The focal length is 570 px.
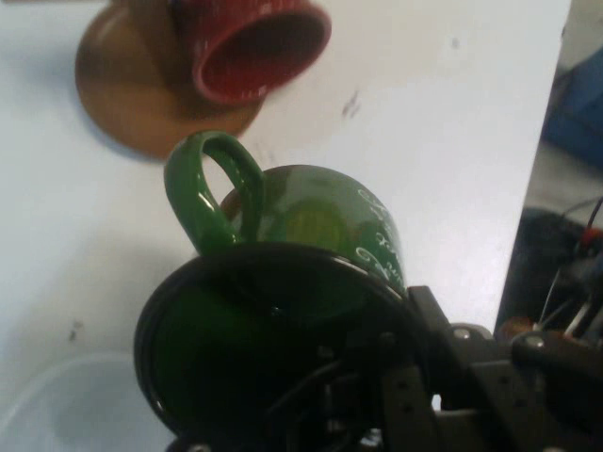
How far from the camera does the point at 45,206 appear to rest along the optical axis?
44.6 cm

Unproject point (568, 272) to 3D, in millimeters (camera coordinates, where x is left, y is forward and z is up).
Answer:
(-352, 761, -63)

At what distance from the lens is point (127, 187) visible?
452mm

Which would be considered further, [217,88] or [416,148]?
[416,148]

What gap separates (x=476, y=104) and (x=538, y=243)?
17.63 inches

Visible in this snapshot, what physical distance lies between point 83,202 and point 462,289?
1.003ft

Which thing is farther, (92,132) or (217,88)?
(92,132)

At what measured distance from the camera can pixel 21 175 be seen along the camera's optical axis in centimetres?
44.9

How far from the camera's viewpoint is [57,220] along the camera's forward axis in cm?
44.5

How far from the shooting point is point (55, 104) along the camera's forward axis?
45.9cm

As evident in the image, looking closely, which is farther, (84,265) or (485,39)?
(485,39)

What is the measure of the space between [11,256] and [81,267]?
0.173 ft

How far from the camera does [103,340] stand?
43.4 cm

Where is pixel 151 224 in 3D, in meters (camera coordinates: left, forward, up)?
(0.118, 0.449, 0.001)

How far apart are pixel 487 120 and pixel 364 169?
0.371ft

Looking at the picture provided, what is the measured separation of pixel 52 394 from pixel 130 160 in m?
0.184

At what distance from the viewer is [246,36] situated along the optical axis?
418 millimetres

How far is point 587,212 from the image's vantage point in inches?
42.79

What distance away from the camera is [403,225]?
460mm

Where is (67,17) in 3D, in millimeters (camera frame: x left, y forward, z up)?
(192, 472, 171)

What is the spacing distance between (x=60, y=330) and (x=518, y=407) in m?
0.399
